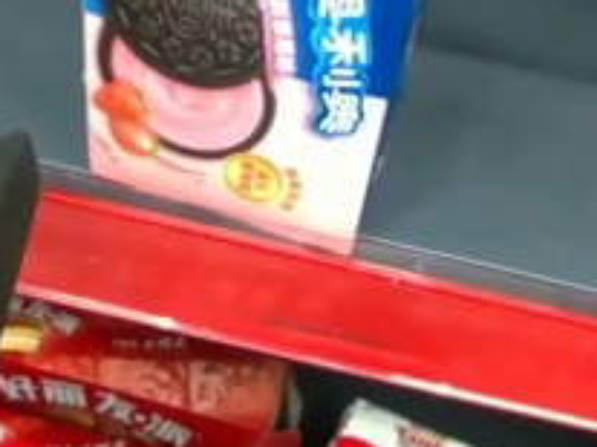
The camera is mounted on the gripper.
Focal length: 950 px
Operator: I want to know how far pixel (232,108) is from the camera. Answer in cm. A rough figure will do.
Robot: Around 30 centimeters
Operator: Where along the depth axis is pixel (15,18), counting from the camera in cm? A rough figure will do.
Robot: Around 39 centimeters
Operator: Say the depth of pixel (183,136). Answer in cm. A rough figure will do.
Robot: Around 31 centimeters
Operator: Depth reading at pixel (511,191) in cm? A rough figure will do.
Robot: Around 36 centimeters
Operator: Depth to pixel (151,113), please. Answer in cm. A rough figure will do.
Robot: Around 31 centimeters
